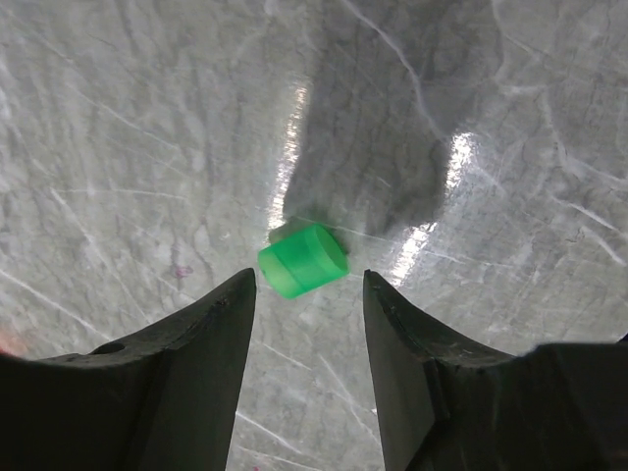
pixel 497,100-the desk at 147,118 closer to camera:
pixel 497,100
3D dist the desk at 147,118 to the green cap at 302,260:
8.3 centimetres
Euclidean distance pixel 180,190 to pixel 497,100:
12.8 centimetres
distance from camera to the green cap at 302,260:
15.7 centimetres
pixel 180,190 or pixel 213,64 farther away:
pixel 180,190
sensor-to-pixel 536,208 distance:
14.0 centimetres
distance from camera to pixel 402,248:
16.1 centimetres
